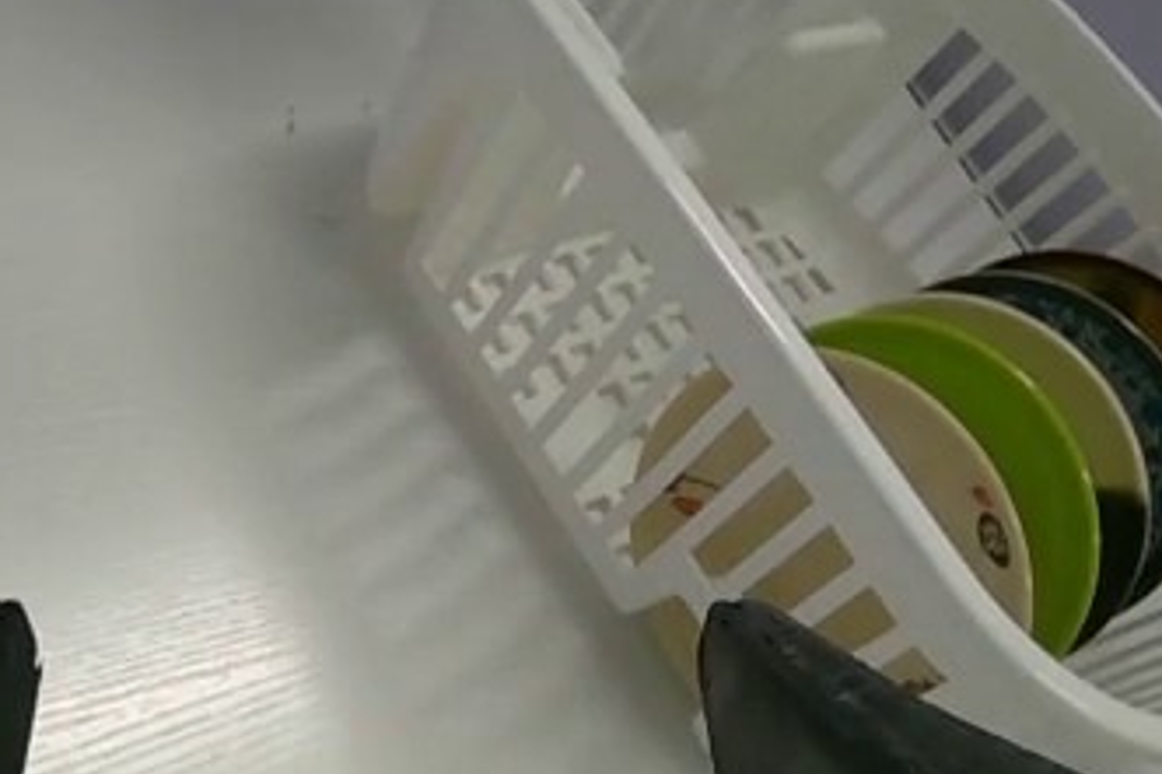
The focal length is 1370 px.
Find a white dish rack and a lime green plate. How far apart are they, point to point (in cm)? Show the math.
White dish rack: pixel (736, 89), depth ≈ 63.0 cm
Lime green plate: pixel (992, 401), depth ≈ 45.7 cm
Difference across the image ≈ 15.9 cm
Depth difference = 63.0 - 45.7 = 17.3 cm
Straight-line distance = sqrt(difference across the image^2 + depth difference^2) = sqrt(15.9^2 + 17.3^2) = 23.5 cm
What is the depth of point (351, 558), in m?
0.486
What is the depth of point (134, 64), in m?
0.562
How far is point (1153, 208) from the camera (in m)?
0.598
